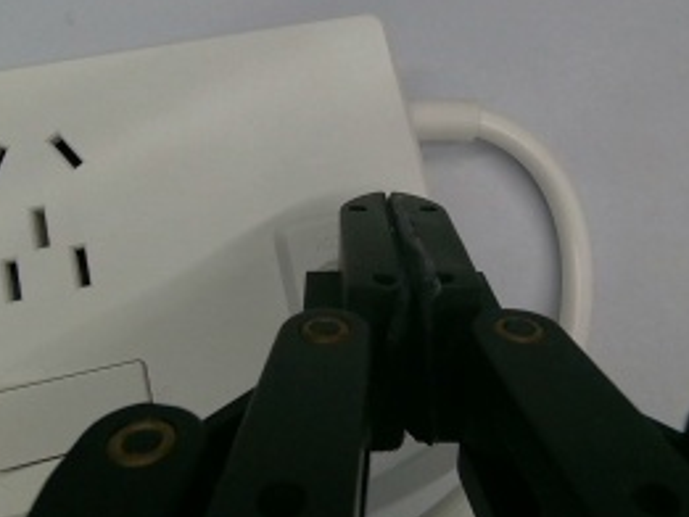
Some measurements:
please estimate depth for the white power strip at (91, 199) 11.3 centimeters
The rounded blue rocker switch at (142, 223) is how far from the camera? not in this picture
